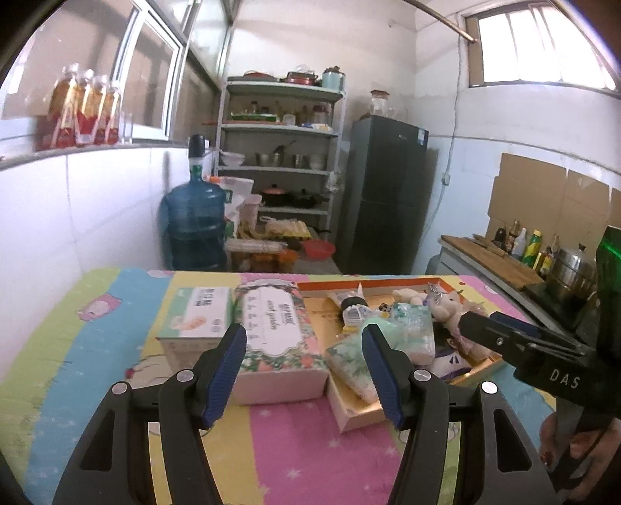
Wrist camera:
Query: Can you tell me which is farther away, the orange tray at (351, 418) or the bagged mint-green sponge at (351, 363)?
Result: The bagged mint-green sponge
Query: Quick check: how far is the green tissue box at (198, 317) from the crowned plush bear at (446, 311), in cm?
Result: 27.4 centimeters
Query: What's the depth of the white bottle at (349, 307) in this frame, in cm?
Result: 31.1 centimeters
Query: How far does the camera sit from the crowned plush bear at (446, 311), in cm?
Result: 24.8 centimeters
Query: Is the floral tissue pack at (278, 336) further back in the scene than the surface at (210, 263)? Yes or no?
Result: No
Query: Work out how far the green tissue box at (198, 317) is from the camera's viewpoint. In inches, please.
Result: 8.3 inches
